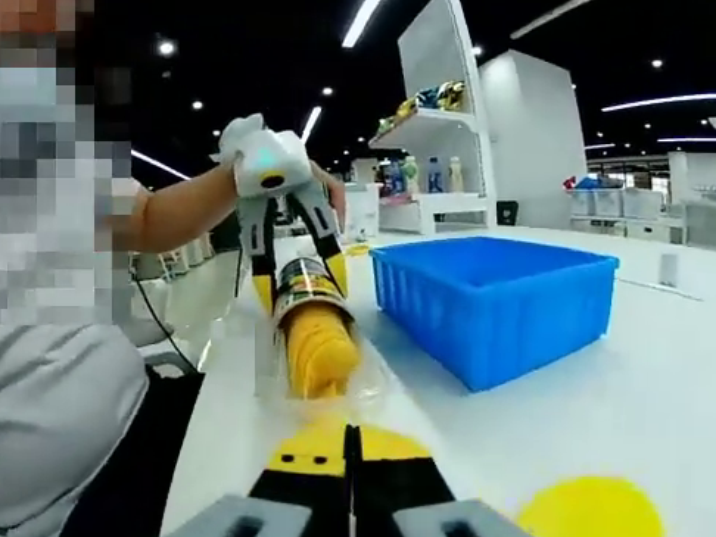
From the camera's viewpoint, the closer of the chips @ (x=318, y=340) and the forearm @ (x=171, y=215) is the chips.
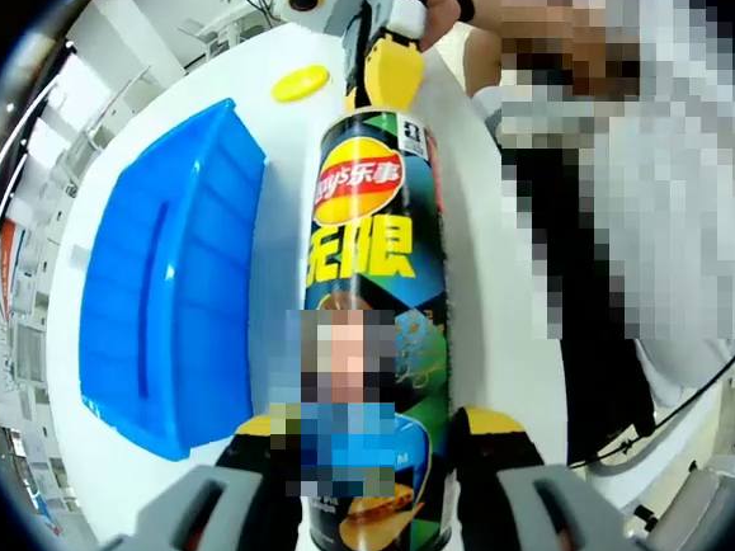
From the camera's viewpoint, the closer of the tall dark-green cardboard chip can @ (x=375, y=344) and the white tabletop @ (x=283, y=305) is the tall dark-green cardboard chip can.
